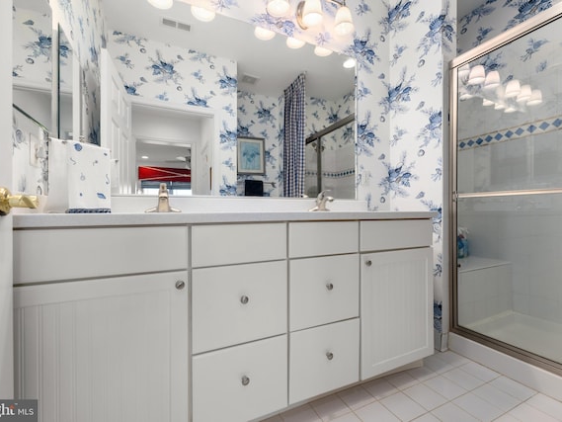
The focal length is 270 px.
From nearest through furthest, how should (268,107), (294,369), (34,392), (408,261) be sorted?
(34,392)
(294,369)
(408,261)
(268,107)

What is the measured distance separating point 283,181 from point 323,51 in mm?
932

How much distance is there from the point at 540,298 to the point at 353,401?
144cm

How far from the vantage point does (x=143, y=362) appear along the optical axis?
0.83m

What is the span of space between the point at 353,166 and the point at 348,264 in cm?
95

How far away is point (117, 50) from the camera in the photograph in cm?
129

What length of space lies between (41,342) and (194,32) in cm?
148

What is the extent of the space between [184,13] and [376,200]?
5.40 ft

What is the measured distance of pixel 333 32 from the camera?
71.3 inches

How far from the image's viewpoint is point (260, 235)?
98 centimetres

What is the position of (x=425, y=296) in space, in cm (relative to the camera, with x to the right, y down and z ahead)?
(75, 44, 136)

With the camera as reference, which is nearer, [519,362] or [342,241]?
[342,241]

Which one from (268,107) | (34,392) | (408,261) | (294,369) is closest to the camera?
(34,392)

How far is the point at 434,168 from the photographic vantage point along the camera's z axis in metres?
1.73

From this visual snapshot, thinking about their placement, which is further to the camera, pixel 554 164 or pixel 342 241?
pixel 554 164

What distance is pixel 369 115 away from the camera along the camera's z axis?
6.36ft

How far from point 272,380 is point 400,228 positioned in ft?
2.87

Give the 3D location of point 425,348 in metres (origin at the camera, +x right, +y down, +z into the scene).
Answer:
(0.74, 0.71, 1.36)

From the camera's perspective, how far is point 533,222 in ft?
5.44

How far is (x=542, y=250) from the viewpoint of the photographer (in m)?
1.65

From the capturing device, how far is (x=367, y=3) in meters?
1.94

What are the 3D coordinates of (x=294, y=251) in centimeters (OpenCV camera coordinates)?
(6, 16, 104)

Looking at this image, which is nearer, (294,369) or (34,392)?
(34,392)
